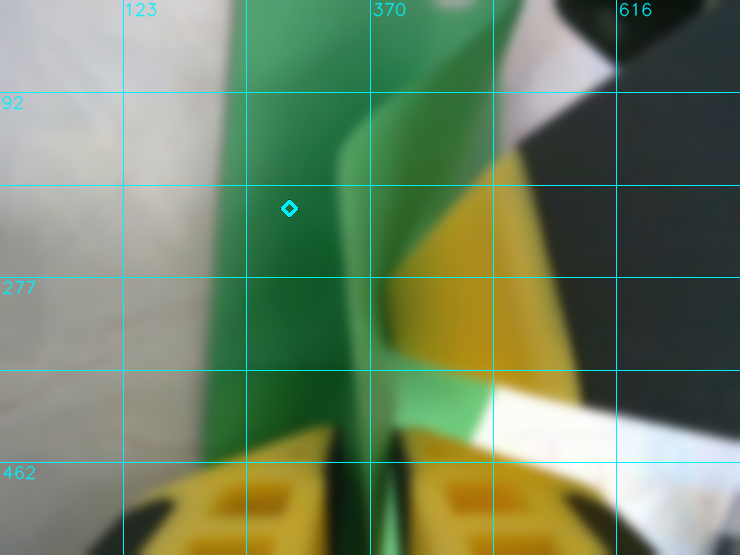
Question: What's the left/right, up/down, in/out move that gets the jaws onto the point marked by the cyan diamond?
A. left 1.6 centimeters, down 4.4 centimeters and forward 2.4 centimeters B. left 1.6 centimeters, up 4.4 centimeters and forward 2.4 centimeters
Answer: B.

